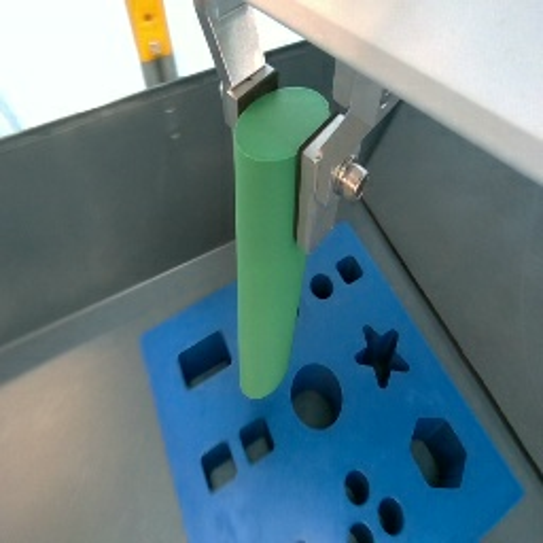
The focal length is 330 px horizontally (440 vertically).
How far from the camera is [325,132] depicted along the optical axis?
110mm

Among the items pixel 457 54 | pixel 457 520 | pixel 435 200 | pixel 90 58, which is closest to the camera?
pixel 457 54

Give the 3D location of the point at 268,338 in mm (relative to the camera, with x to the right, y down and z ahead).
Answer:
(2, 27, 176)

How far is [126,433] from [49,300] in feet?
0.45

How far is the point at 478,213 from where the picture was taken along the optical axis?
13.10 inches

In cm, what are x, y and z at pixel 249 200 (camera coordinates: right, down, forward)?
(-0.6, -1.9, 12.1)

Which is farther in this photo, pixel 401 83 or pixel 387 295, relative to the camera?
pixel 387 295

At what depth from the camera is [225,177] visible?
0.37 meters

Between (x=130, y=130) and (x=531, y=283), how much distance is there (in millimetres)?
383

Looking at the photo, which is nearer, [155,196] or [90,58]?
[155,196]

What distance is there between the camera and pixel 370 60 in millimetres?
78

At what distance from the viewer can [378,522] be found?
233mm

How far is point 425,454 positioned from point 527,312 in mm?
135

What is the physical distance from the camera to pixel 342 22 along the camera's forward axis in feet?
0.26

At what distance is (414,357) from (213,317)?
0.18 meters

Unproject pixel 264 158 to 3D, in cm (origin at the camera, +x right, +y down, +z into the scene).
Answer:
(0.0, -2.8, 10.8)

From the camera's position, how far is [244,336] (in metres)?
0.18

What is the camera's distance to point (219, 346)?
0.32 m

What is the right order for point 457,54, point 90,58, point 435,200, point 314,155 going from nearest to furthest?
point 457,54
point 314,155
point 435,200
point 90,58

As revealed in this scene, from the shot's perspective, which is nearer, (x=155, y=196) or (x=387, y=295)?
(x=387, y=295)

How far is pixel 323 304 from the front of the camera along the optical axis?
31.2cm

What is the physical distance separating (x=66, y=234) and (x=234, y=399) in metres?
0.20
